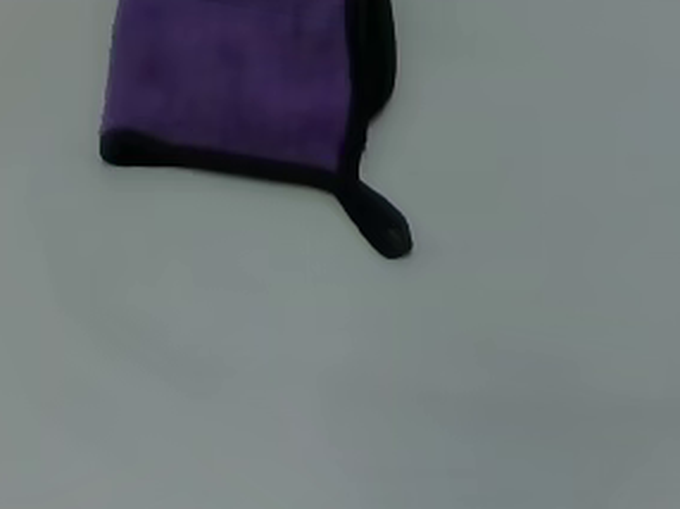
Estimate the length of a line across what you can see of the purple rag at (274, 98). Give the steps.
Actual size ≈ 11.4 cm
Edge pixels: (110, 80), (379, 110)
Size in pixels = sqrt((379 - 110)^2 + (110 - 80)^2) = 271 px
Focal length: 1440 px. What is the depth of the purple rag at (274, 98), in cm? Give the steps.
Depth = focal length * actual size / size in pixels = 1440 * 11.4 / 271 = 60.6 cm
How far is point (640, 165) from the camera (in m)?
0.60
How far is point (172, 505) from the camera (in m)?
0.51
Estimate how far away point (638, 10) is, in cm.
64.9
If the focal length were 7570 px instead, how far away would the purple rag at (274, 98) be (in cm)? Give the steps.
Depth = focal length * actual size / size in pixels = 7570 * 11.4 / 271 = 318.4 cm
